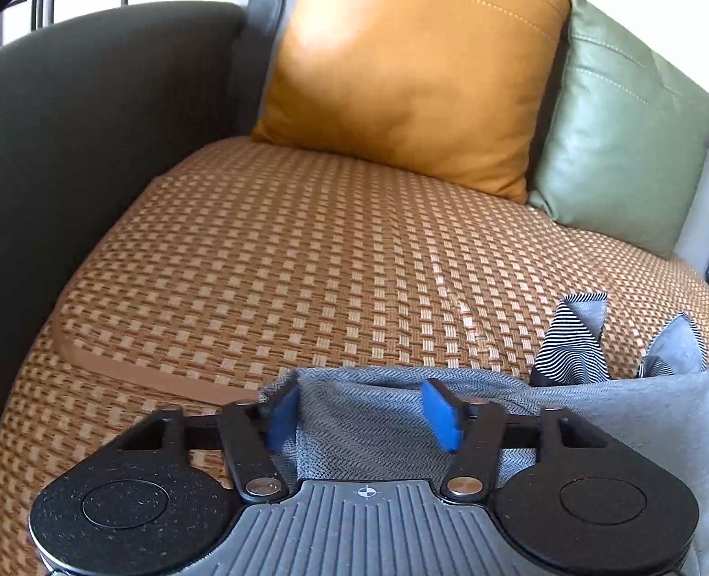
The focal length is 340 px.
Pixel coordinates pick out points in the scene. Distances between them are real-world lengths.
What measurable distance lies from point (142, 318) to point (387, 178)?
352 millimetres

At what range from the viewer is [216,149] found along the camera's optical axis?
0.436 m

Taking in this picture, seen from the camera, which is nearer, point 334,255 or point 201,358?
point 201,358

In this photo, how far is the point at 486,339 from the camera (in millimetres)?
258

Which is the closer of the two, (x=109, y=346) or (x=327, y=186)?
(x=109, y=346)

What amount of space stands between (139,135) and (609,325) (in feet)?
1.845

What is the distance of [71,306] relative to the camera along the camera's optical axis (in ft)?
0.662

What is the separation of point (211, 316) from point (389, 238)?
186 mm

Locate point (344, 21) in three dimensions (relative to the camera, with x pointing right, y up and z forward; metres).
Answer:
(-0.014, 0.354, 0.355)

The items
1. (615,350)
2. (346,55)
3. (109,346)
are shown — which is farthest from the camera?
(346,55)

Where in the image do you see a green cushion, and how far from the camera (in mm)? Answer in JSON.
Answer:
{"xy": [616, 145], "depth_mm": 416}

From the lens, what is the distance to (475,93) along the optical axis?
1.294 ft

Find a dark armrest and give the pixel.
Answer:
(75, 130)

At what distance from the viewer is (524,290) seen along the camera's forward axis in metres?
0.317

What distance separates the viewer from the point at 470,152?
45.4 cm

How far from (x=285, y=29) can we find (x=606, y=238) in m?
0.641

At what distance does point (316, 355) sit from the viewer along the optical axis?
222mm

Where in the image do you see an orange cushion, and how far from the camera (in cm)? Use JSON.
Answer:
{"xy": [406, 85], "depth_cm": 39.7}

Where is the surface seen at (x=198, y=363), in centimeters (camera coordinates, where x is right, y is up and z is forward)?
(-9.8, -4.7, 19.7)

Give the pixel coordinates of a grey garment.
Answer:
(626, 406)

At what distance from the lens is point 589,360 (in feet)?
0.653
